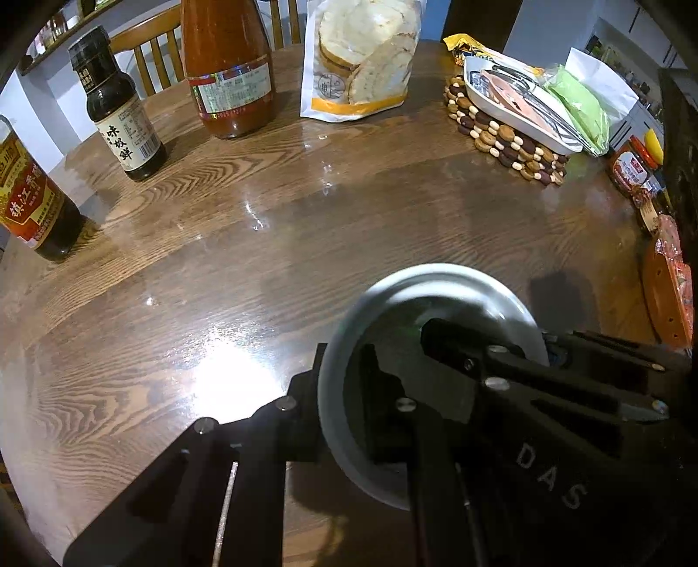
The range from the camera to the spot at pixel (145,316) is 13.2 centimeters.
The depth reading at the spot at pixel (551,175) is 20.0 centimeters.
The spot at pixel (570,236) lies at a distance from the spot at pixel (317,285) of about 22.7 centimeters.
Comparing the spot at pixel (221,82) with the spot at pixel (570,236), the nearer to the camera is the spot at pixel (221,82).
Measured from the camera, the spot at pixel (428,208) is 17.4 centimeters away.
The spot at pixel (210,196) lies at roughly 16.7 centimeters from the camera.
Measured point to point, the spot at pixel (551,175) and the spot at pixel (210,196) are 31.3 centimeters apart.
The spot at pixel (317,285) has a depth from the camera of 14.8 centimeters.
